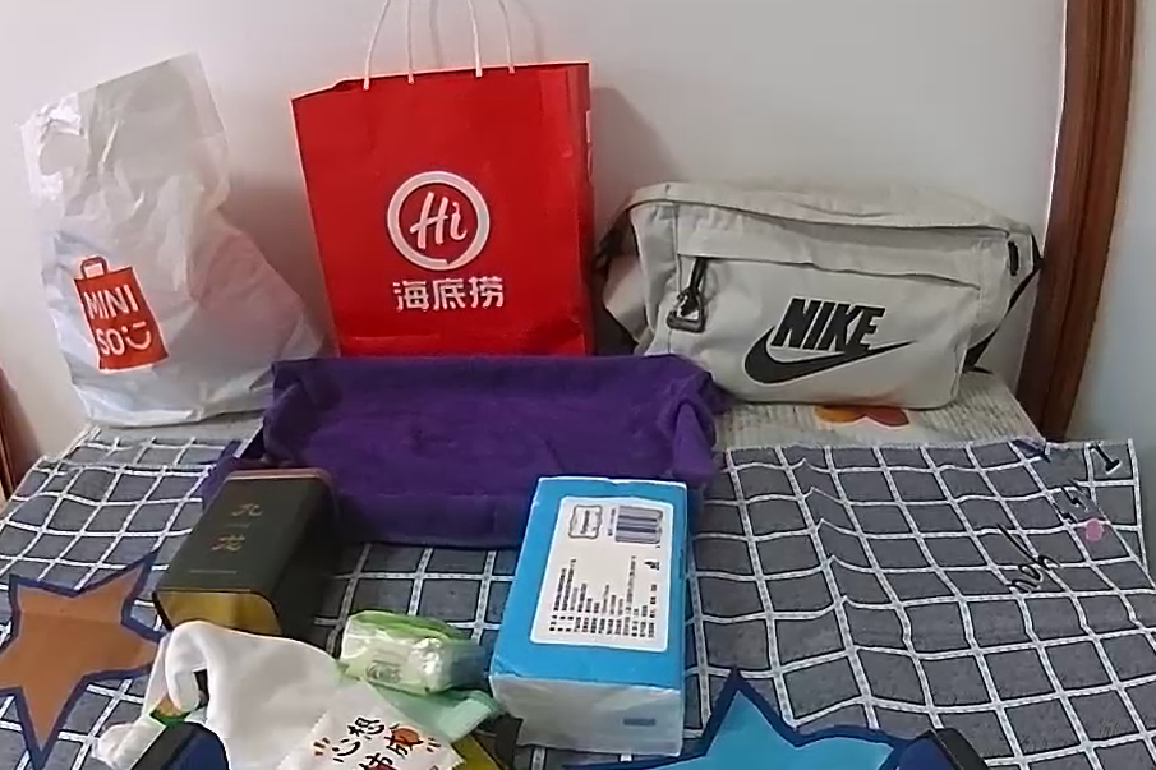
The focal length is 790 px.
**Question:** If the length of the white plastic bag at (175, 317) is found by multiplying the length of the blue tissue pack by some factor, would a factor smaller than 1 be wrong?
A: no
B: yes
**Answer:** B: yes

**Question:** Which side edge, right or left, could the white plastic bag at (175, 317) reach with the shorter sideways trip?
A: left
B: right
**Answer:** A: left

